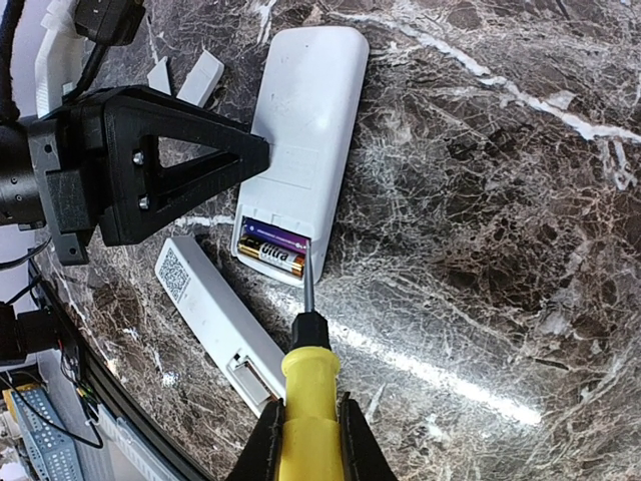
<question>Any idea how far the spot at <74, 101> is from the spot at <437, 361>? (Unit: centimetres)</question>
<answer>around 21.1 cm</answer>
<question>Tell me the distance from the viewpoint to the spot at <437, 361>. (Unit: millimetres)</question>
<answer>around 149 mm</answer>
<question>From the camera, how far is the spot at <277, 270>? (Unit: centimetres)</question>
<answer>around 17.7 cm</answer>
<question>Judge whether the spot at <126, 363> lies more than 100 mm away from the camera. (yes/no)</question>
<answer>yes</answer>
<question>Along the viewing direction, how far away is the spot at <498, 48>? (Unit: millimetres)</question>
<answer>around 122 mm</answer>
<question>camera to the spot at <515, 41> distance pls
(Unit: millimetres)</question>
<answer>around 118 mm</answer>
